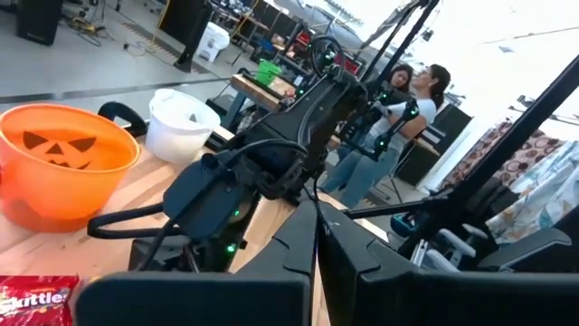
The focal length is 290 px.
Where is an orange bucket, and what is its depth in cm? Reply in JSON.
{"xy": [69, 153], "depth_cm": 43.2}
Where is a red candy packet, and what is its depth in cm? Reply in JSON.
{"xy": [34, 295], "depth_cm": 29.8}
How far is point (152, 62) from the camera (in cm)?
385.9
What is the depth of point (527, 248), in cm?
153.7
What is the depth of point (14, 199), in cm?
33.8
